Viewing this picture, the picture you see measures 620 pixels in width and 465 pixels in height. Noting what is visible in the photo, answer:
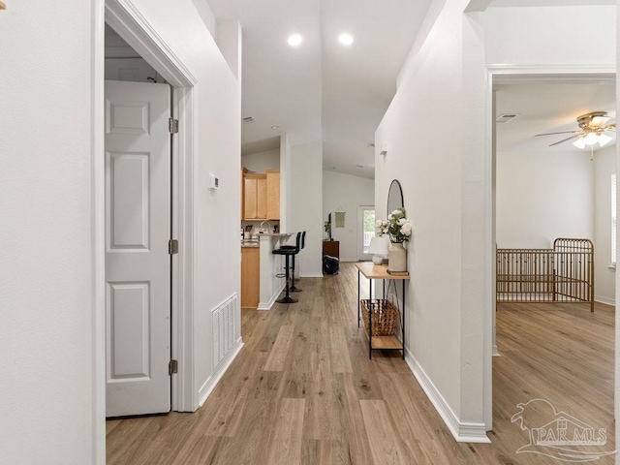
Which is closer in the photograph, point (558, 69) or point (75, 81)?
point (75, 81)

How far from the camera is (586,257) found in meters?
5.26

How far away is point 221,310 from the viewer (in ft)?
8.73

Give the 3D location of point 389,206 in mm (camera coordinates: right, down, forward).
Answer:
(958, -308, 3773)

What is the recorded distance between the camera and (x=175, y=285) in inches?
82.3

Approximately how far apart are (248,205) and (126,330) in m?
4.96

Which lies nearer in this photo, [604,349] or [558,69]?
[558,69]

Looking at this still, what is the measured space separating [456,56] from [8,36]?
2.05 meters

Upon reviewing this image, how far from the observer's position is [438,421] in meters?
1.97

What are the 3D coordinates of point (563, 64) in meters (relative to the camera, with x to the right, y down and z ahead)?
(1.62, -1.08, 2.02)

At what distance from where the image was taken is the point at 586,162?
557 cm

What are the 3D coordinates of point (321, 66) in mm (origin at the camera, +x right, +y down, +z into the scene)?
(157, -2339, 4430)

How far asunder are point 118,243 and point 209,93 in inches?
51.3

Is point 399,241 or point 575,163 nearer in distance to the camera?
point 399,241

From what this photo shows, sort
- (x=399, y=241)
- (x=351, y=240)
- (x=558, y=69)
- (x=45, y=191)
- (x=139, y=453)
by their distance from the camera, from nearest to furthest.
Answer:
(x=45, y=191) < (x=139, y=453) < (x=558, y=69) < (x=399, y=241) < (x=351, y=240)

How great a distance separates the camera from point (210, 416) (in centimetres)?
204

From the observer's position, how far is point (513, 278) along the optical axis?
558 cm

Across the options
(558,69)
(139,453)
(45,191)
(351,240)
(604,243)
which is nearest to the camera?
(45,191)

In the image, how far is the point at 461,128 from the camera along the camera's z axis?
184 centimetres

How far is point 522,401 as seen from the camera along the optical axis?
2.22 m

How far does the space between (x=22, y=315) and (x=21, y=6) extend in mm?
891

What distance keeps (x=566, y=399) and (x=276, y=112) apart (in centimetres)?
543

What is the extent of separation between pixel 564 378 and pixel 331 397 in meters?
1.95
